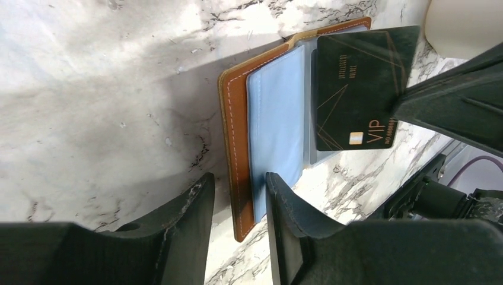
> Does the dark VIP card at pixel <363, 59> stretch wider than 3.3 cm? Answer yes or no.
Yes
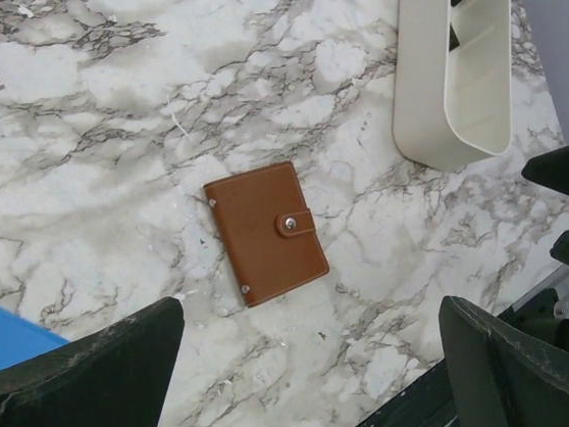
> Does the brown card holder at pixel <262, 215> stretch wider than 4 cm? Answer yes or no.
Yes
